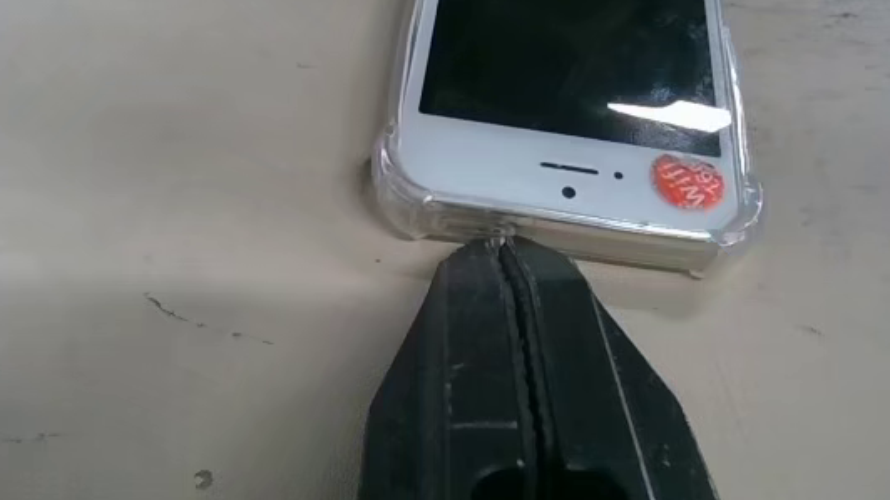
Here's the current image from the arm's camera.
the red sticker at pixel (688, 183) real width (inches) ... 0.5
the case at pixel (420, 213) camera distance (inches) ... 4.1
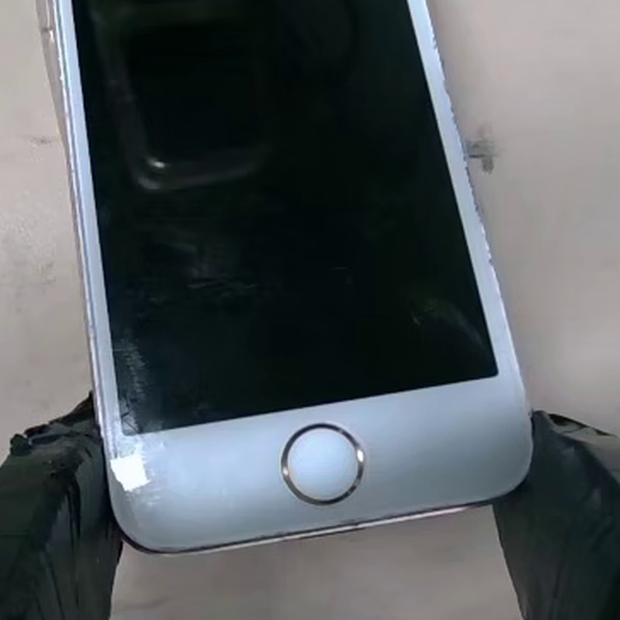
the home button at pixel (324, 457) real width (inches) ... 0.4
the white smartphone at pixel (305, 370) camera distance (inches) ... 3.4
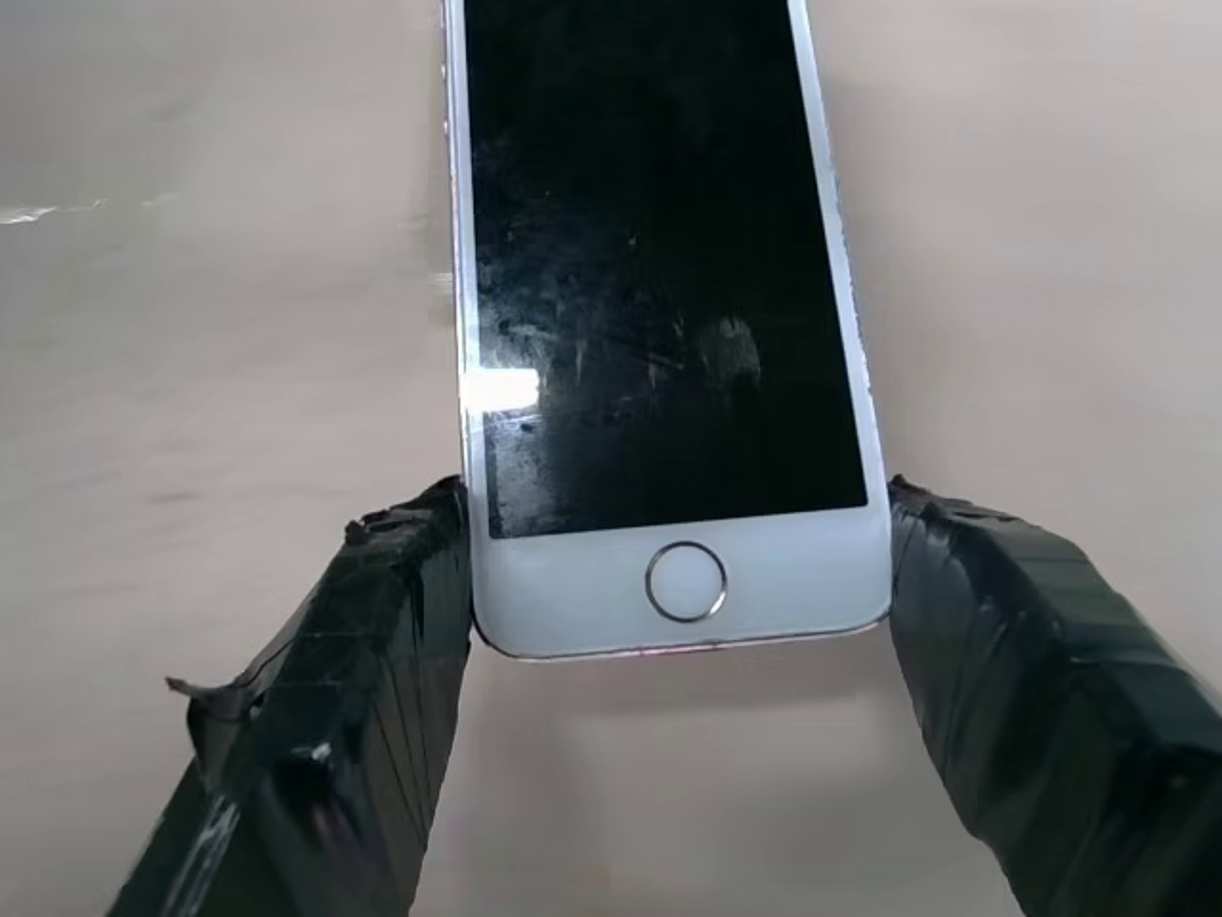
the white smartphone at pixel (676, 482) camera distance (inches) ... 3.8
